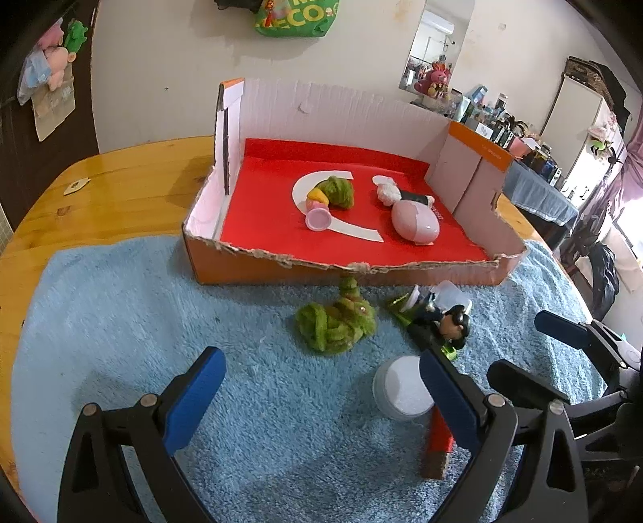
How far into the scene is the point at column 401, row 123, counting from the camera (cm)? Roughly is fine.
26

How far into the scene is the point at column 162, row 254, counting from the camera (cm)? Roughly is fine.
16

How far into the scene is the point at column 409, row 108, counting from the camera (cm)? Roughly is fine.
25

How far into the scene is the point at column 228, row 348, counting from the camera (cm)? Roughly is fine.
13

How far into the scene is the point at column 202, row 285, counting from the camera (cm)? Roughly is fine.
15

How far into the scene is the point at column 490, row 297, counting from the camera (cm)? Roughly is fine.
20

